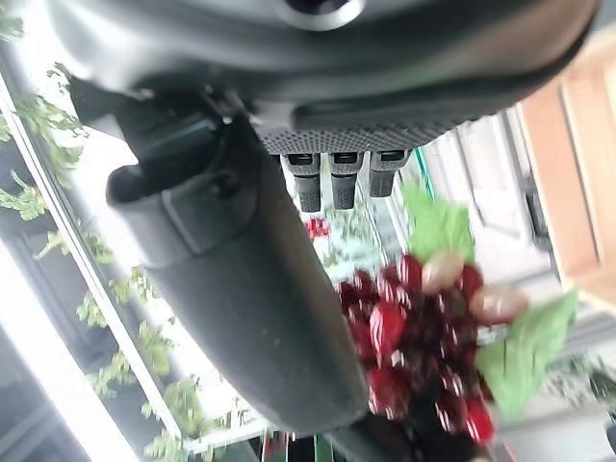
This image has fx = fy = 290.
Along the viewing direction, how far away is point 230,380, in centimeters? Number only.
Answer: 8
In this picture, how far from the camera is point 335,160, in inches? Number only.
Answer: 6
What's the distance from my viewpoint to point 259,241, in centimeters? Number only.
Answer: 6
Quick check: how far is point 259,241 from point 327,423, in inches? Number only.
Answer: 3
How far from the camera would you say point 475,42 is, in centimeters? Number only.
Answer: 4
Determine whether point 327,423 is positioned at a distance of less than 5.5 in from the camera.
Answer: Yes.
